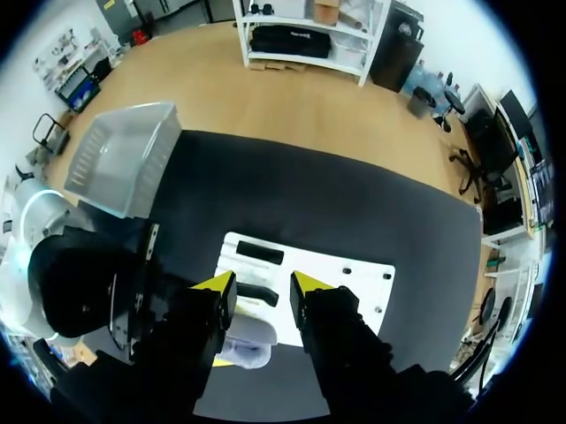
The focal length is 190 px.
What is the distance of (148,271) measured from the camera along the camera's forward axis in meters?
0.12

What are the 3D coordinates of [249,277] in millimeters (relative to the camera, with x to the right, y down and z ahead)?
(-32, 109, 270)

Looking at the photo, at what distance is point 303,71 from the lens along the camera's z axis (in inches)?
56.80

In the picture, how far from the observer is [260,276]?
270 millimetres

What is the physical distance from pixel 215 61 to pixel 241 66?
387mm

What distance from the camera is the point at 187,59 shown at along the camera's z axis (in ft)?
5.34

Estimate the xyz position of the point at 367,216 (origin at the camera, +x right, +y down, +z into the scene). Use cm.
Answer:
(16.8, 1.8, 29.5)

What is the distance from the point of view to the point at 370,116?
127.5 centimetres

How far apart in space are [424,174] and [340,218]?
4.654 ft

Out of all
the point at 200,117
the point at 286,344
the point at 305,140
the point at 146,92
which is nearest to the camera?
the point at 286,344

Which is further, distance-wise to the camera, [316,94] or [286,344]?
[316,94]

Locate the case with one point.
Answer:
[249,344]

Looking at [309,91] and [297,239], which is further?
[309,91]

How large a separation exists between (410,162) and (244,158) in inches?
56.58

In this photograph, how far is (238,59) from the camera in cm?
153.8

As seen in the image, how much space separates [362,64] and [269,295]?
1.94m

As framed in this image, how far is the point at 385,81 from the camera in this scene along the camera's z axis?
131.6cm

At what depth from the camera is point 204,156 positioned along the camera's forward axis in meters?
0.34
